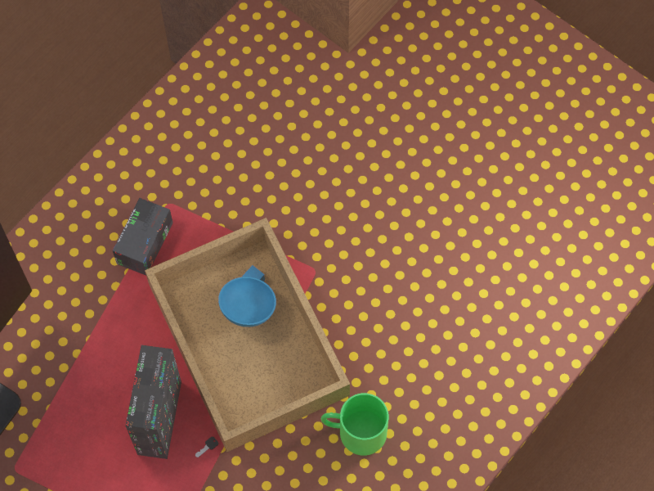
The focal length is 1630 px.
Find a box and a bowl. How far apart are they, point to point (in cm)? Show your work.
Box: at (142, 236), depth ≈ 321.0 cm
Bowl: at (247, 301), depth ≈ 319.9 cm
Difference in the image plane ≈ 24.2 cm
Depth difference = 321.0 - 319.9 = 1.1 cm
Distance = √(difference in the image plane² + depth difference²) = √(24.2² + 1.1²) = 24.2 cm
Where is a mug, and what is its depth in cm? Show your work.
Pixel: (361, 423)
Opposite edges: (345, 403), (383, 444)
Size in pixels = √((383 - 345)² + (444 - 403)²) = 56 px
Physical size ≈ 10.4 cm
Distance from the camera = focal length × physical size / size in pixels = 1630 × 10.4 / 56 = 302.7 cm
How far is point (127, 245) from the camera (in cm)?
320.3
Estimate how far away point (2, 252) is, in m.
2.885
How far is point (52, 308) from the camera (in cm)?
322.8
